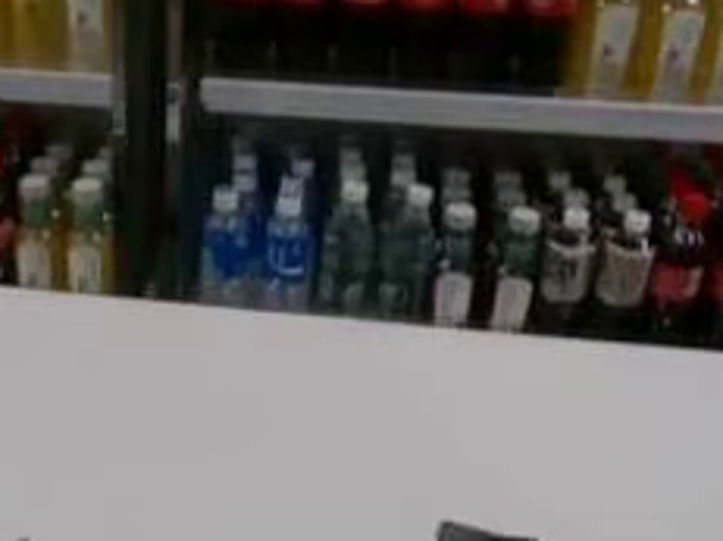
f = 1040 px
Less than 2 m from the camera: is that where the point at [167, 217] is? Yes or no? Yes
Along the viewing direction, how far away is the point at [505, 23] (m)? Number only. 1.278
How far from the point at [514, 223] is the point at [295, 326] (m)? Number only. 0.788
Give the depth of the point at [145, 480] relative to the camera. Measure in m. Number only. 0.452
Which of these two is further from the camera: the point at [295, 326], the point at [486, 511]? point at [295, 326]
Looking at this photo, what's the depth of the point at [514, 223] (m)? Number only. 1.341
